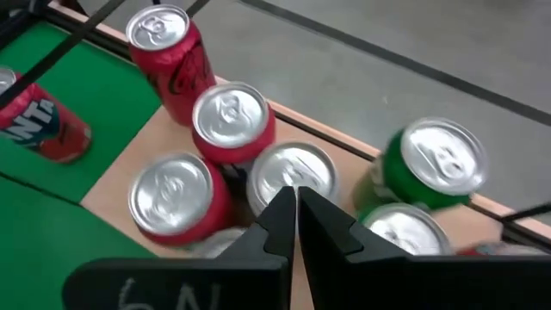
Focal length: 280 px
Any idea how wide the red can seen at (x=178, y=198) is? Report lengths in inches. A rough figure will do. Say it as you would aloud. Two inches.
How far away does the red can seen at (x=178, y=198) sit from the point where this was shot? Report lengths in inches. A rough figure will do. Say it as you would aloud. Seven inches.
